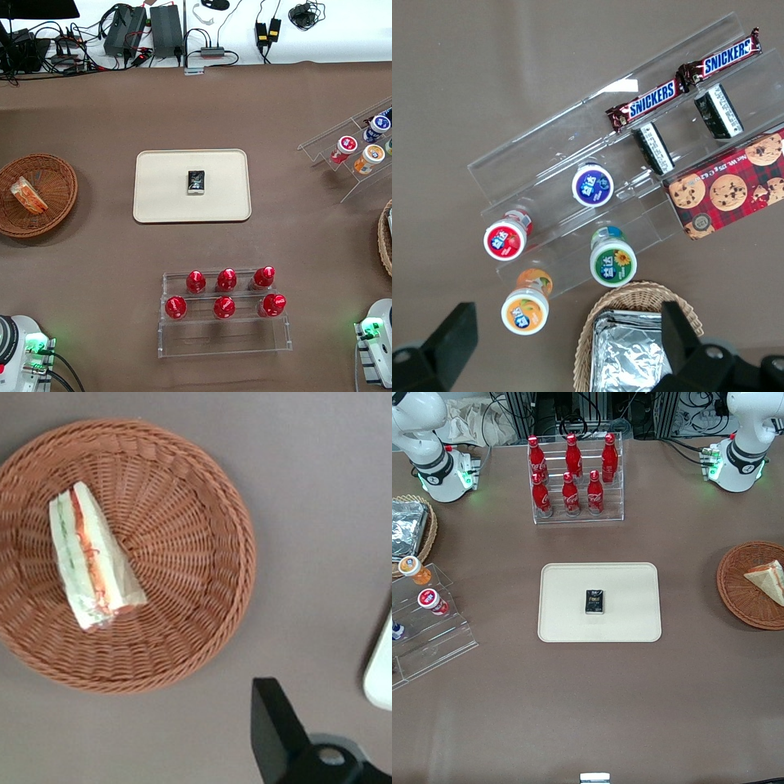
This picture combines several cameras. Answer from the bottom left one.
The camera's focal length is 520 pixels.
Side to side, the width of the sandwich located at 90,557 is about 6.3 centimeters.
